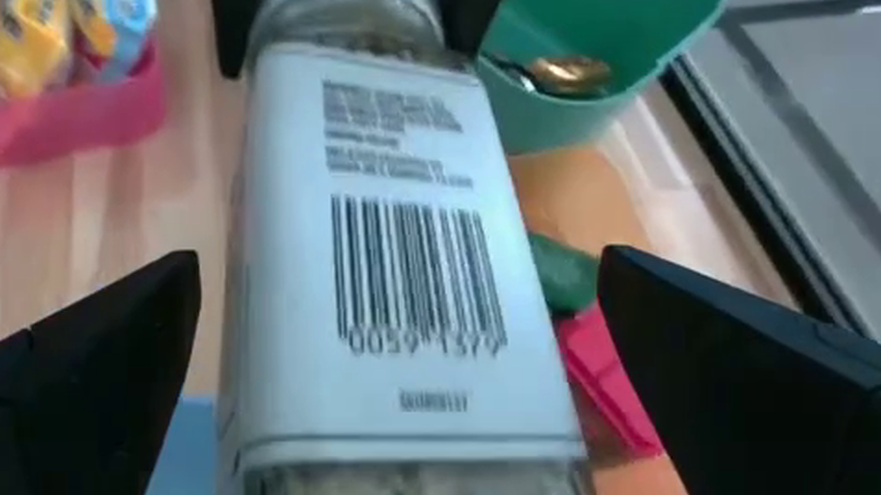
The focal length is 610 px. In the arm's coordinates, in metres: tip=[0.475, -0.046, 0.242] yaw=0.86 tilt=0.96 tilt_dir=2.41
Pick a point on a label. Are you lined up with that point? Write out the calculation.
Label: at (390, 350)
Spot straight below the gripper: (415, 280)
Gap right in the image: about -0.007 m
Gap up in the image: about -0.022 m
Image right, in the arm's axes = (cos(yaw), sin(yaw)) = (cos(0.86), sin(0.86)) = (0.652, 0.758)
Image up, in the arm's axes = (-sin(yaw), cos(yaw)) = (-0.758, 0.652)
Move = gap right * image right + gap up * image up = -0.007 * (0.652, 0.758) + (-0.022) * (-0.758, 0.652) = (0.012, -0.020) m
New position = tip + move = (0.475, -0.046) + (0.012, -0.020) = (0.487, -0.066) m
Length of the move = sqrt(0.012^2 + (-0.020)^2) = 0.023 m
Lined up (within 0.02 m)? 0.023 >= 0.02, so no
